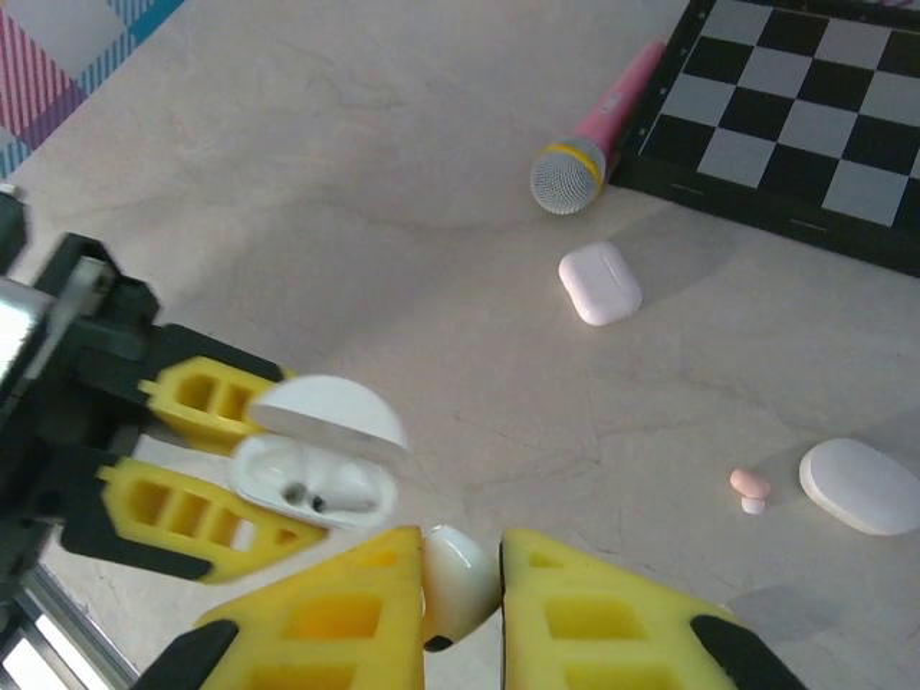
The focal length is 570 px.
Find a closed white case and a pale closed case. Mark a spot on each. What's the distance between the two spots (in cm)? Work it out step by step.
Closed white case: pixel (600, 282), depth ≈ 38.4 cm
Pale closed case: pixel (860, 486), depth ≈ 30.7 cm
Offset in the image plane ≈ 17.3 cm
Depth offset = 38.4 - 30.7 = 7.7 cm
Total distance = sqrt(offset in the image plane^2 + depth offset^2) = sqrt(17.3^2 + 7.7^2) = 18.9 cm
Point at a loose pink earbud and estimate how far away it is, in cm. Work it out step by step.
Position in the image: (748, 485)
Edge pixels: (743, 469), (762, 511)
Span in the image = sqrt((762 - 743)^2 + (511 - 469)^2) = 46 px
Physical span ≈ 2.6 cm
Depth = focal length * physical span / span in the image = 570 * 2.6 / 46 = 32.2 cm
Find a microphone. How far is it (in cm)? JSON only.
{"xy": [582, 158], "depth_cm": 39.2}
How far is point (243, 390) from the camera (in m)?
0.17
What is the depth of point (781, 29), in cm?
41.1
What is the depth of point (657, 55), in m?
0.44
